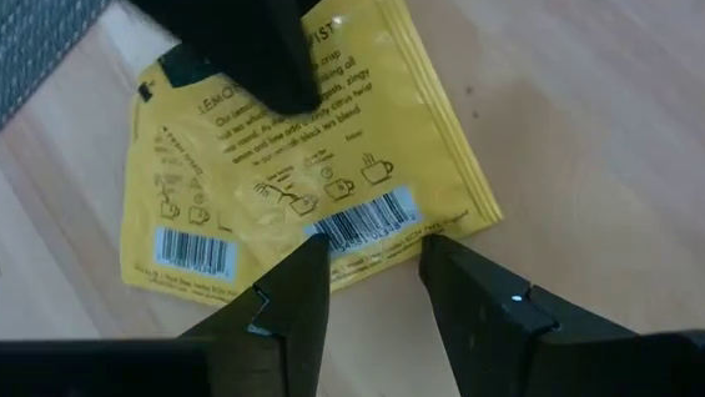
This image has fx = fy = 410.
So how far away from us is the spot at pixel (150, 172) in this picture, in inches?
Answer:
It's 4.6 inches away.
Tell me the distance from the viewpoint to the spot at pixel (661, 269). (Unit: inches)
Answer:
Approximately 3.7 inches.
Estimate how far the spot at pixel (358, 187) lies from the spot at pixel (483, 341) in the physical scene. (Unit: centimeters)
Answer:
I get 4.6 centimeters.
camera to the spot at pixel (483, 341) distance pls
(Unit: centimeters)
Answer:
Close to 7.7 centimeters.
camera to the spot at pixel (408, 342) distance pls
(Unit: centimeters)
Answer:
The depth is 10.9 centimeters.
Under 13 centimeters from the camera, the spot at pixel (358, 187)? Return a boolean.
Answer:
True
